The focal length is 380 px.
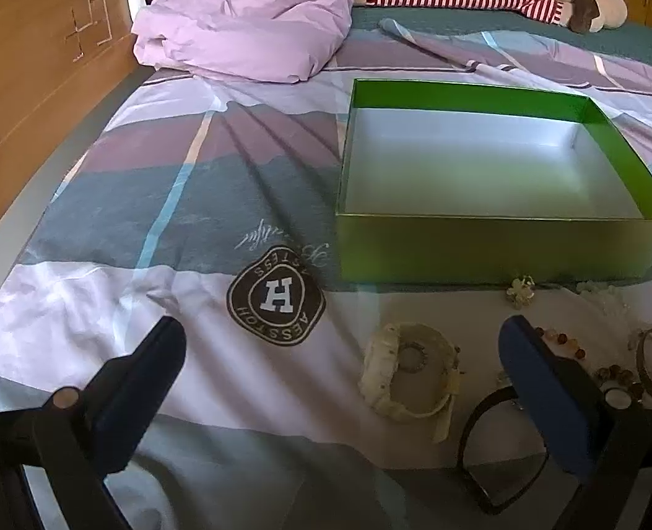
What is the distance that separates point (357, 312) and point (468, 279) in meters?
0.086

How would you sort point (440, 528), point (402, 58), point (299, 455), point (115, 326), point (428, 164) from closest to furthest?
point (440, 528) < point (299, 455) < point (115, 326) < point (428, 164) < point (402, 58)

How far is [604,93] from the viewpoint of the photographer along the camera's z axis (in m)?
0.475

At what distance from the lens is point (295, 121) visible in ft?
1.453

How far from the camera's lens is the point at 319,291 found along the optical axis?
280 millimetres

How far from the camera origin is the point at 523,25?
0.715 metres

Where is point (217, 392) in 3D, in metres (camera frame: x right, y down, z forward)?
(-0.072, 0.086, 0.236)

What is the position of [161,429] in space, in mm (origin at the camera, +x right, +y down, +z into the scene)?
(-108, 111, 219)

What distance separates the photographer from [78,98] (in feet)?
1.470

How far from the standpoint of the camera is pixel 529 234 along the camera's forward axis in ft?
0.747

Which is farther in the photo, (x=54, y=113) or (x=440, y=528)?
(x=54, y=113)

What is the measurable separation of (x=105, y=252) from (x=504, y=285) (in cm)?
35.6

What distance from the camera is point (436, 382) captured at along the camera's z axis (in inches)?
9.22

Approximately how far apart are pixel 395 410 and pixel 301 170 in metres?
0.253

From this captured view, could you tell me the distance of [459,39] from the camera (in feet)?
2.044

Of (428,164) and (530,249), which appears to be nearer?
(530,249)

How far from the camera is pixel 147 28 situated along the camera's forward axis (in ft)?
1.446

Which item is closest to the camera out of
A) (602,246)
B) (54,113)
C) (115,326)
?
(602,246)

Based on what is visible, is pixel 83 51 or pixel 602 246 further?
pixel 83 51

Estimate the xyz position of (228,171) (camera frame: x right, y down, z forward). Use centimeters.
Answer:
(-10.4, -9.7, 38.6)

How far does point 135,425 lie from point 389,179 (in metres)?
0.327

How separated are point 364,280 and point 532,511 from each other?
0.671 ft

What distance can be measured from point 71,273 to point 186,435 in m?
0.200
